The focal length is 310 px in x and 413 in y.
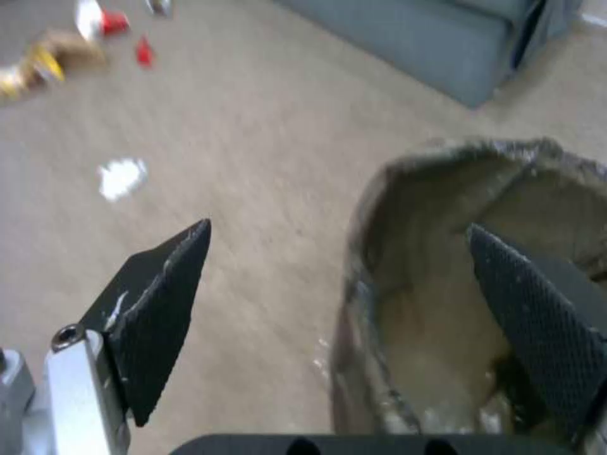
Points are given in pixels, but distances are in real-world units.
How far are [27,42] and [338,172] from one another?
40.10 inches

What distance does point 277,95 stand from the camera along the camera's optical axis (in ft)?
2.633

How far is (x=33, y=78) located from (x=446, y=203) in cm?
102.0

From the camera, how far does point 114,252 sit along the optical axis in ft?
1.733

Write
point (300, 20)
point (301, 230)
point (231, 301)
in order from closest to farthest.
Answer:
point (231, 301)
point (301, 230)
point (300, 20)

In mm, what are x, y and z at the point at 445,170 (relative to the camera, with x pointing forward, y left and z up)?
(268, -122, 42)

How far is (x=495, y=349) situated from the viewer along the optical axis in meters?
0.348

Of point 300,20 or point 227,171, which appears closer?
point 227,171

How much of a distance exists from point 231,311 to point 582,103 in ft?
3.165

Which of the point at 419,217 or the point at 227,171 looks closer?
the point at 419,217

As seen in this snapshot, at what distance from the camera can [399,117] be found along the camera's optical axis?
0.757 metres

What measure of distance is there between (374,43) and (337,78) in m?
0.156

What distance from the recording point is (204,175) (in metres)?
0.637

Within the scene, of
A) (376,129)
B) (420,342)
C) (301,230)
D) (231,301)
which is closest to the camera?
(420,342)

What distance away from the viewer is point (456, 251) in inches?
12.82

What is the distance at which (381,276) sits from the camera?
311mm

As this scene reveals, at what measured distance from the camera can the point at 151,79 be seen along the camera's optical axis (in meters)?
0.836

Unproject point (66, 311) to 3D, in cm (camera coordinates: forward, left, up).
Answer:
(46.6, 35.9, -8.6)

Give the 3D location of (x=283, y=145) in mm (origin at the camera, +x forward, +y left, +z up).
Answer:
(695, 44, 150)

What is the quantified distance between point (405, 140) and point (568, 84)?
543 millimetres

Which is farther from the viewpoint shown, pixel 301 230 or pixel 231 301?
pixel 301 230

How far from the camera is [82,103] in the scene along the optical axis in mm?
768

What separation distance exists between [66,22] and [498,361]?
1.371 m
